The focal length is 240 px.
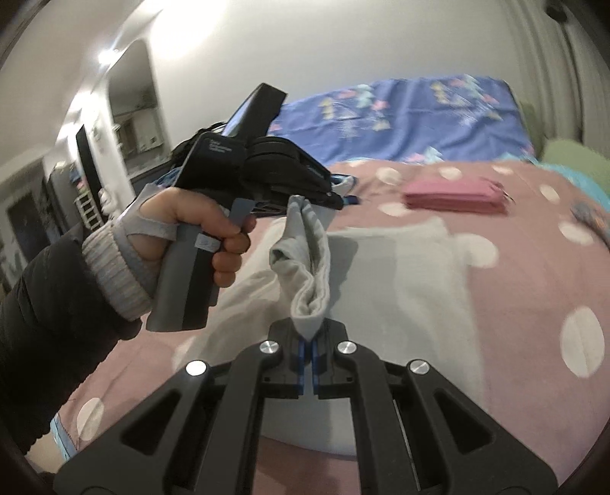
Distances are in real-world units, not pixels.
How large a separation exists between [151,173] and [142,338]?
330.9cm

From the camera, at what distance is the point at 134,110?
8.929 feet

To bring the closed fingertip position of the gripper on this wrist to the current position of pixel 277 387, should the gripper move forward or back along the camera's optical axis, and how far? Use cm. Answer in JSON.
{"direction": "back", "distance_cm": 6.2}

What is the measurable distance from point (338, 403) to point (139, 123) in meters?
4.649

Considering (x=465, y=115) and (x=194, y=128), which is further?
(x=194, y=128)

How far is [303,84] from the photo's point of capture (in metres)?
1.170

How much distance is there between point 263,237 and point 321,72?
1.212m

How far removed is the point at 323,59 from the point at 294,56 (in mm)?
196

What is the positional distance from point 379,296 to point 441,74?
1.350 m

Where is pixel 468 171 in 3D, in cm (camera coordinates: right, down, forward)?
(49.6, -21.4, 56.5)

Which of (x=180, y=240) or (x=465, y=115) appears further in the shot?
(x=465, y=115)

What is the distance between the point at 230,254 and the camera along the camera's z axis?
0.559ft

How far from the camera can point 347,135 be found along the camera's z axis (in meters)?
1.040

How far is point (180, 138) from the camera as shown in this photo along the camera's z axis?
1694 millimetres

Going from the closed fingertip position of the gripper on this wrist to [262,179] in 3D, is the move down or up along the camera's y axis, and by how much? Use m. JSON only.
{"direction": "up", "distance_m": 0.084}

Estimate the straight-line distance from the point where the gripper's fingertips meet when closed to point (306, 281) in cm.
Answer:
2.1

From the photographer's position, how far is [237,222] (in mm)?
179

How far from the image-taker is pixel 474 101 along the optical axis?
760 mm

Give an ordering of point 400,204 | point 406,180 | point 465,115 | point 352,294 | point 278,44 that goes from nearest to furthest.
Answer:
point 352,294 < point 400,204 < point 406,180 < point 465,115 < point 278,44

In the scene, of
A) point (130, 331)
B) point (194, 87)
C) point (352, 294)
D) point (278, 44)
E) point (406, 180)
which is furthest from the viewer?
point (194, 87)

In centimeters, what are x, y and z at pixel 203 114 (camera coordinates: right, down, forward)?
(-80.4, -99.2, 151.5)

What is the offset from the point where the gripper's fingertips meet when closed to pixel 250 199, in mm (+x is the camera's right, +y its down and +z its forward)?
(-46, -70, 54)

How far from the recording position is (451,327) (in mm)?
163

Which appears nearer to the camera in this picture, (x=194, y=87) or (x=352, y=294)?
(x=352, y=294)

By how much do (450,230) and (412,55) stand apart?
123.9 centimetres

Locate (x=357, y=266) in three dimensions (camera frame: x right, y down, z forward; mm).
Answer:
(63, 32, 282)

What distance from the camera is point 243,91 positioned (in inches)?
52.10
